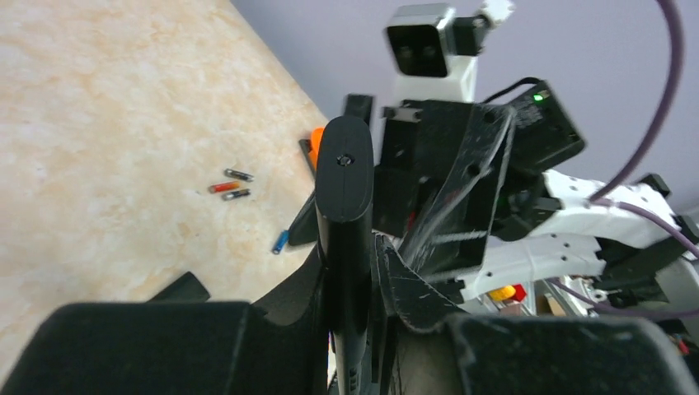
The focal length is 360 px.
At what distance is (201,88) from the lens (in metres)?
0.551

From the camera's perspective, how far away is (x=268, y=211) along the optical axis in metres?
0.537

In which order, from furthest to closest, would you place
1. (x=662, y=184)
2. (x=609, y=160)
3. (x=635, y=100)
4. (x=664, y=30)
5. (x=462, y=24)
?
(x=609, y=160)
(x=635, y=100)
(x=664, y=30)
(x=662, y=184)
(x=462, y=24)

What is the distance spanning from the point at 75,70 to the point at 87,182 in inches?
5.94

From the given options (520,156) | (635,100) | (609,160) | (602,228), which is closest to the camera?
(520,156)

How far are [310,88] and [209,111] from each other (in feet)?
1.046

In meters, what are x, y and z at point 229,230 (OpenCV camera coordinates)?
(-0.167, 0.044, 0.472)

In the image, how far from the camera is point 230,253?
458mm

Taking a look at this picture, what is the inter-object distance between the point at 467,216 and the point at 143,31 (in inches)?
21.63

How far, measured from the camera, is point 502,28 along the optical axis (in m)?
0.631

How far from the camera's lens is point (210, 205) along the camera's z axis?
46.9 cm

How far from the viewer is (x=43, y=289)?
31.0 centimetres

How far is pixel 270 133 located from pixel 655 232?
21.96 inches

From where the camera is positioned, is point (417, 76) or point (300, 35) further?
point (300, 35)

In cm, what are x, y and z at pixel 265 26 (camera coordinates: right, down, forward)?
(-19.6, -37.4, 77.4)

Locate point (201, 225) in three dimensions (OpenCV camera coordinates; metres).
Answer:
(-0.194, 0.035, 0.447)

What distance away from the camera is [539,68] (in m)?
0.644

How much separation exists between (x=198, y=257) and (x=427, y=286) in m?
0.394

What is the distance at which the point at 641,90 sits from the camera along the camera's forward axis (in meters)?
0.611

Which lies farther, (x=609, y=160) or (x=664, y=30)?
(x=609, y=160)

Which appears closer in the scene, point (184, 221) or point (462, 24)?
point (462, 24)

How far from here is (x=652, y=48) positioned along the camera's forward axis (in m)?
0.577

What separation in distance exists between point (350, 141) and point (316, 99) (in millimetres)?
761
